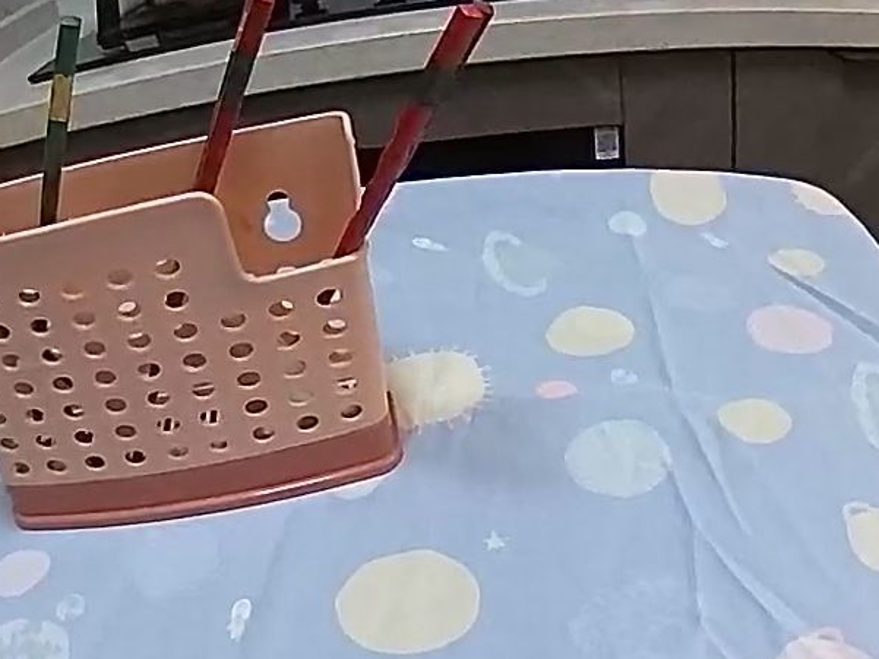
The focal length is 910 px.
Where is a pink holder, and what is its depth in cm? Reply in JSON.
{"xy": [138, 352], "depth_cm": 34.6}
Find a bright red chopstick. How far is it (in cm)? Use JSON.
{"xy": [470, 15], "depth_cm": 25.3}
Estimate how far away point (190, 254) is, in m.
0.32
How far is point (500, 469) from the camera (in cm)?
38.9
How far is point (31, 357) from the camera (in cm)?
34.5
